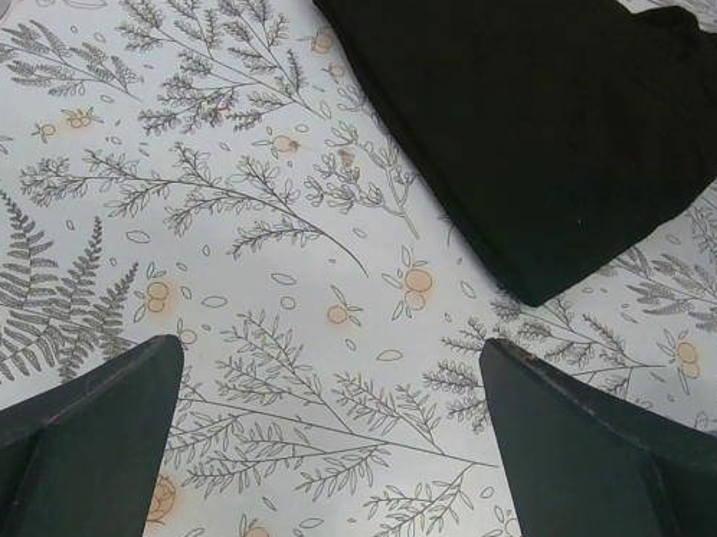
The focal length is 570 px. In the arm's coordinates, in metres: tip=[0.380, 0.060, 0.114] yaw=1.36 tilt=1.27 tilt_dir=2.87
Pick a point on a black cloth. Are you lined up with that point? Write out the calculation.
Black cloth: at (563, 118)
Spot straight below the gripper: (291, 410)
Gap right in the image ≈ 0.130 m
Gap up in the image ≈ 0.144 m
Image right, in the arm's axes = (cos(yaw), sin(yaw)) = (cos(1.36), sin(1.36)) = (0.209, 0.978)
Image up, in the arm's axes = (-sin(yaw), cos(yaw)) = (-0.978, 0.209)
Move = gap right · image right + gap up · image up = 0.130 · (0.209, 0.978) + 0.144 · (-0.978, 0.209) = (-0.114, 0.157) m
New position = tip + move = (0.380, 0.060) + (-0.114, 0.157) = (0.266, 0.217) m
Length of the move = √((-0.114)² + 0.157²) = 0.194 m
Lined up (within 0.02 m)? 0.194 ≥ 0.02, so no
